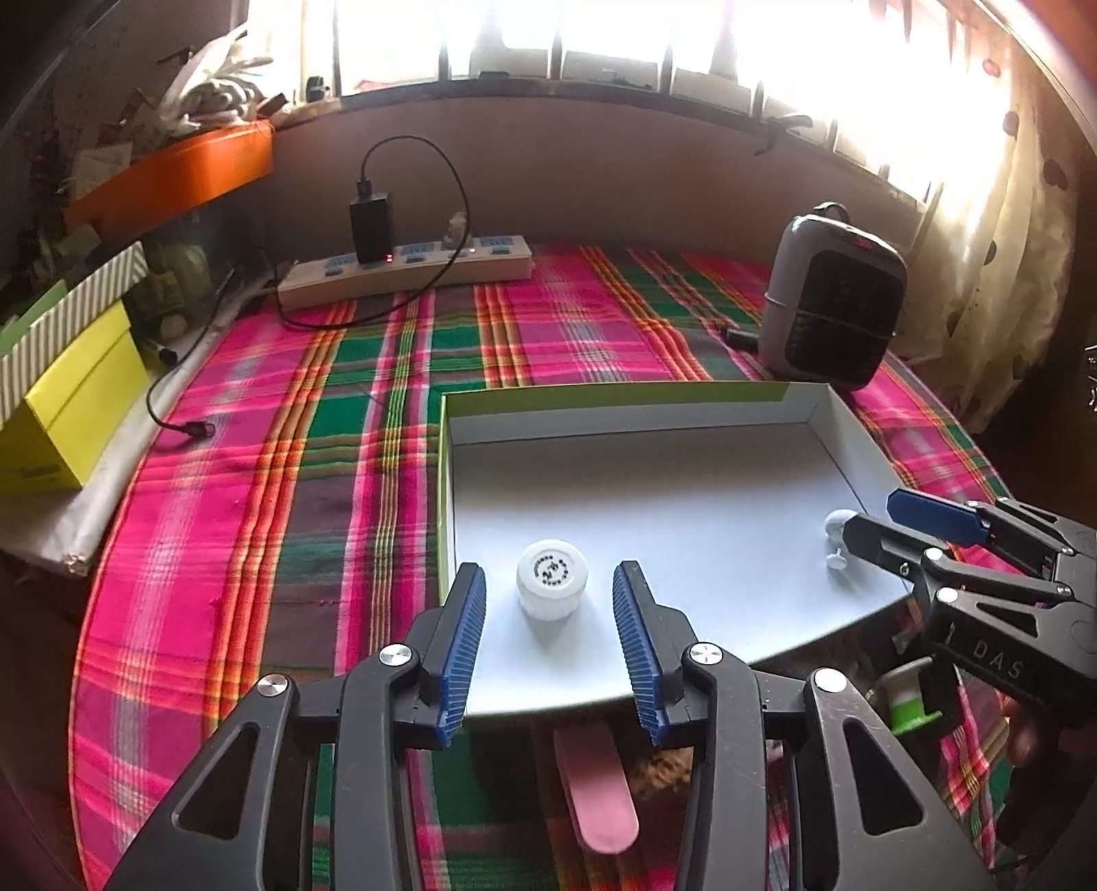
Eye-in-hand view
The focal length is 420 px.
A helper must lay a rope straight from the camera to one object. Which requires the shortest rope, the white round cap at pixel x=552, y=583 or the power strip?
The white round cap
With sorted(objs, key=lambda o: -o.x), would the pink-and-green plaid cloth at pixel x=275, y=480 appear after or before a detection at the image's centre column?
After
